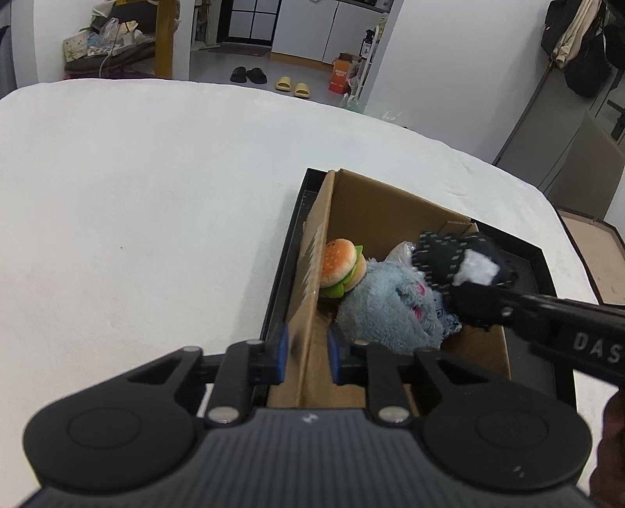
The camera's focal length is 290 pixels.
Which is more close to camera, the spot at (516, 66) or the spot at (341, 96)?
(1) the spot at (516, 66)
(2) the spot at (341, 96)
1

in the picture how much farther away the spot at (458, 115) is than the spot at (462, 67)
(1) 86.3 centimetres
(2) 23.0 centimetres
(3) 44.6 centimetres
2

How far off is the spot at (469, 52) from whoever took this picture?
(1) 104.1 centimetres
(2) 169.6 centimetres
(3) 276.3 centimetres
1

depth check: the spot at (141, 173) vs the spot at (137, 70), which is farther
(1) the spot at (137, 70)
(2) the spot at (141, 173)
1

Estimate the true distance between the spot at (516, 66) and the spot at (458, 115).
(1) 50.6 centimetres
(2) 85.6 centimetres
1

